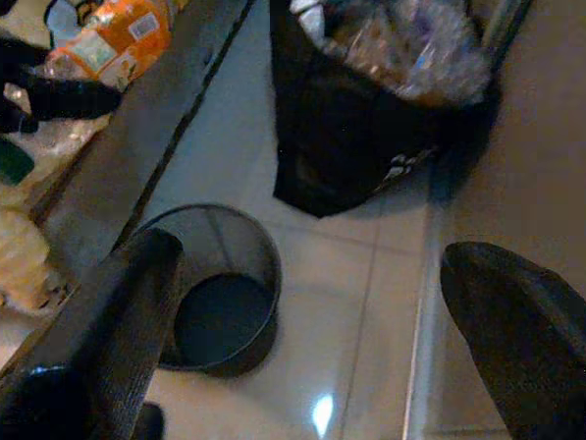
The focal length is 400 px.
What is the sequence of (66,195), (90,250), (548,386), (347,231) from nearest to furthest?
(548,386)
(66,195)
(90,250)
(347,231)

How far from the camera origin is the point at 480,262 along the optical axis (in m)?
0.086

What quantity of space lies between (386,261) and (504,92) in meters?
0.383

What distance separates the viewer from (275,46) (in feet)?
2.598

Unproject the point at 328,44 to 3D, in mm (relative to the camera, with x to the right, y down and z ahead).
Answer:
(62, -306, 697)

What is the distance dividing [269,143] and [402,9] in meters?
0.430

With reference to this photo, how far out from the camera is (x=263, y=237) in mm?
600

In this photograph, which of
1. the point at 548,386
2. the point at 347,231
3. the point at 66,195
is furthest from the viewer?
the point at 347,231

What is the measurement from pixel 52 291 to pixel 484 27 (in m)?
0.807

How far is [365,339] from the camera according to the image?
767mm

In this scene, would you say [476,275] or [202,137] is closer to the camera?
[476,275]

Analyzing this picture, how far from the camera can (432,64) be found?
633 mm

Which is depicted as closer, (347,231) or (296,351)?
(296,351)

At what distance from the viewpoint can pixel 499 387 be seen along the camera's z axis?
8.3cm

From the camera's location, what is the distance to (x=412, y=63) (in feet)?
2.116

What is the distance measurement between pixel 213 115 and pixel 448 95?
619 millimetres

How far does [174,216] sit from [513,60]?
593mm

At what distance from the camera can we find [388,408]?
0.716 meters

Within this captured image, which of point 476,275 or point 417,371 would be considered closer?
point 476,275

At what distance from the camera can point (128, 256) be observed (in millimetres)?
80

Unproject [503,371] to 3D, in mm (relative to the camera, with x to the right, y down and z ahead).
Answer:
(42, 31, 81)

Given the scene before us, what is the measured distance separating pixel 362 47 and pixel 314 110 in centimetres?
13.6

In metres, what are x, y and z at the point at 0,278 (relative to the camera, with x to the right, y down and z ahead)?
(-0.329, 0.066, 0.440)
